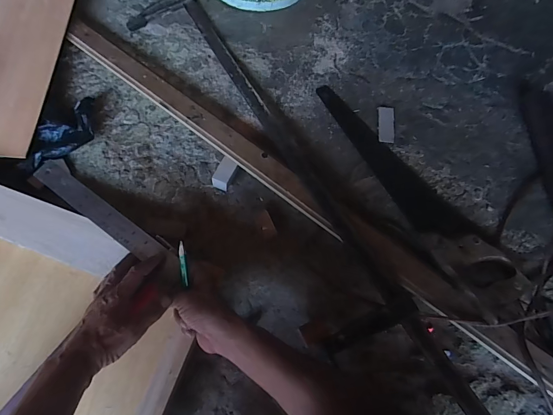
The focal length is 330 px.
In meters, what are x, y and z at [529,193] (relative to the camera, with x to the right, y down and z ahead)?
(0.474, -0.026, 0.616)

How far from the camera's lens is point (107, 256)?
20.39 inches

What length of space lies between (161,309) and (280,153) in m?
0.333

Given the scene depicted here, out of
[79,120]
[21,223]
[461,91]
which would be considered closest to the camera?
[21,223]

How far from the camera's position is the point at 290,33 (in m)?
0.737

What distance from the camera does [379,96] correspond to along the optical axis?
2.256 ft

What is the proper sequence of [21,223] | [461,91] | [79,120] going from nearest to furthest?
1. [21,223]
2. [79,120]
3. [461,91]

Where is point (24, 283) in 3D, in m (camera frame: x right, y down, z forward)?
(-0.407, 0.123, 0.530)

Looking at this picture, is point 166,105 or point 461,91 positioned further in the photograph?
point 461,91

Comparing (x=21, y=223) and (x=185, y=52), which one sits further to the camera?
(x=185, y=52)

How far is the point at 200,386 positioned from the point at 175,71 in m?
0.614

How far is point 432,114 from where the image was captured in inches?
26.42

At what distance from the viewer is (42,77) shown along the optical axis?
64.0 cm

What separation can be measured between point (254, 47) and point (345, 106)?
242 millimetres

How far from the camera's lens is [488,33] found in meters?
0.746

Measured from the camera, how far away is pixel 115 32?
736 mm

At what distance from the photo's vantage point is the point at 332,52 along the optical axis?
0.728m

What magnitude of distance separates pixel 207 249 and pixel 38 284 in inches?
10.67

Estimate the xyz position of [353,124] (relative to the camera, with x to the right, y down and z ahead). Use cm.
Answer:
(15.6, -16.8, 66.4)

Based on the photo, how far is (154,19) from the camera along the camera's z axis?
0.742 meters

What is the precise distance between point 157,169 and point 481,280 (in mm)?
623

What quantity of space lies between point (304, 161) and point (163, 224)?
0.285 meters
